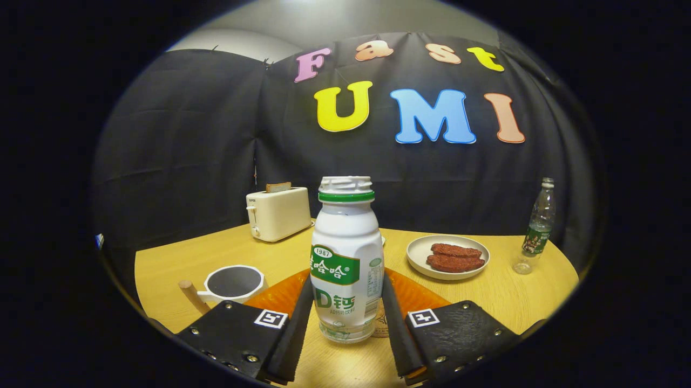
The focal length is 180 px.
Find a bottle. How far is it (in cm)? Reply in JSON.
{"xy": [346, 255], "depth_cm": 10.2}
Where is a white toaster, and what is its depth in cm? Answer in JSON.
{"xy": [277, 209], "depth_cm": 57.8}
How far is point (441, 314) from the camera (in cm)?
6.2
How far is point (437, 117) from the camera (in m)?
0.655
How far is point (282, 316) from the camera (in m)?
0.067
